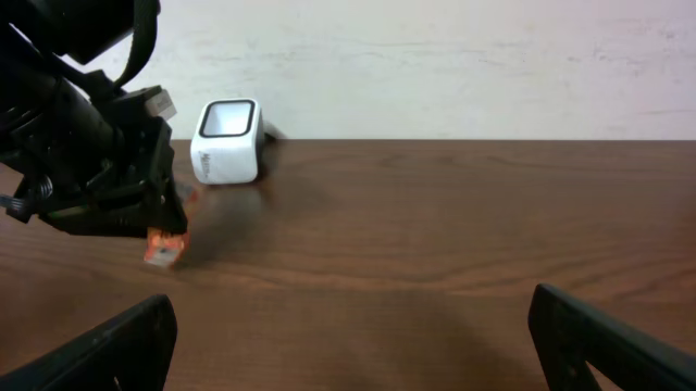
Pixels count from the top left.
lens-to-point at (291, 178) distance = 50 centimetres.
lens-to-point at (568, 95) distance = 54 centimetres.
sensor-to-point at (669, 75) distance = 52 centimetres.
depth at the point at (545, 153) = 54 centimetres.
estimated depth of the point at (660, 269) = 33 centimetres.
